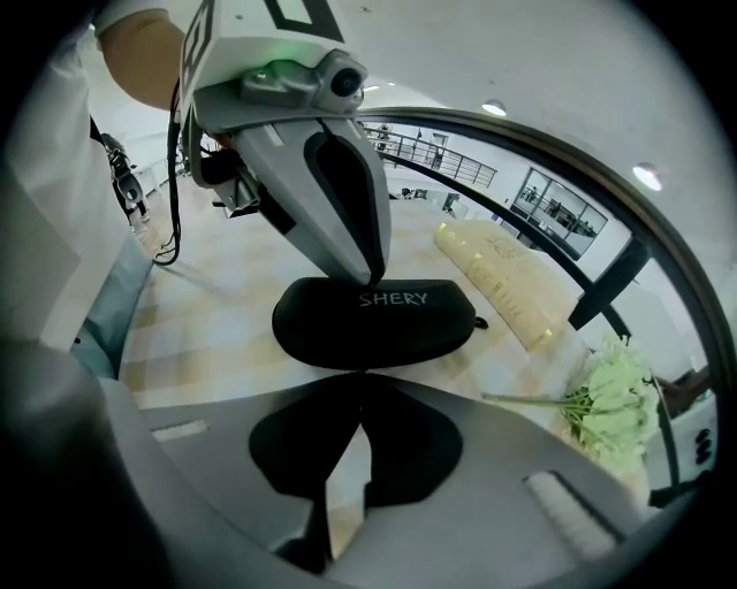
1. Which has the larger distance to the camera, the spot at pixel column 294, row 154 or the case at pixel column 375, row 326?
case at pixel column 375, row 326
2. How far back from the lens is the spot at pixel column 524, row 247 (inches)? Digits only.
9.4
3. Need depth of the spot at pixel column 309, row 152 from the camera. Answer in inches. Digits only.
2.8
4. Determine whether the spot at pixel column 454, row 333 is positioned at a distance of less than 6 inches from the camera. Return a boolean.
true
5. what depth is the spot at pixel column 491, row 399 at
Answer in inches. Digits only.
4.7
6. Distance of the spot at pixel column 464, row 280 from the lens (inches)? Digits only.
8.9
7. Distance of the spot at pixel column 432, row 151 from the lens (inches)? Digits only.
159.0
